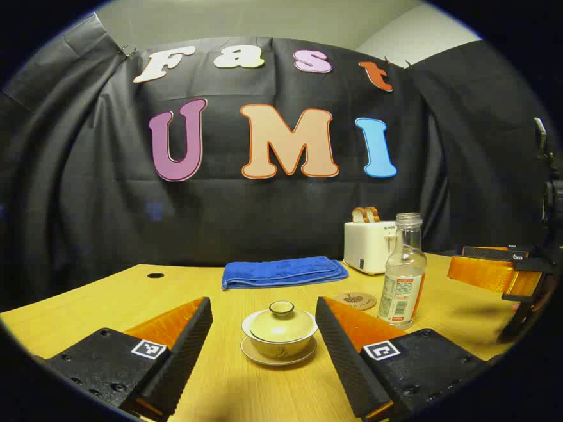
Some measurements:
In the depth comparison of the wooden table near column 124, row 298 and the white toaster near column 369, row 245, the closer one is the wooden table.
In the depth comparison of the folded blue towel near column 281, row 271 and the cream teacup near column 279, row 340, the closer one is the cream teacup.
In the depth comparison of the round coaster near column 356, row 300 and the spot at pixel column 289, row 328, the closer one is the spot at pixel column 289, row 328.
